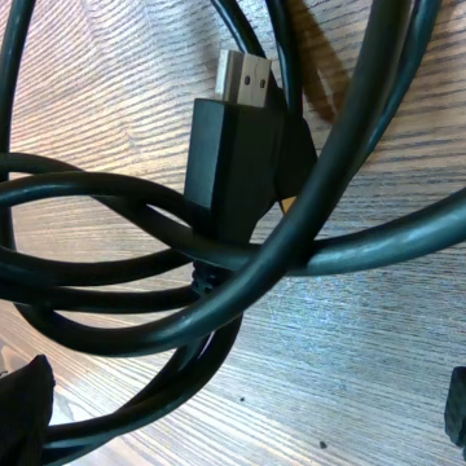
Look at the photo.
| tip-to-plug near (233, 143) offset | left 0 centimetres, up 5 centimetres and forward 2 centimetres |
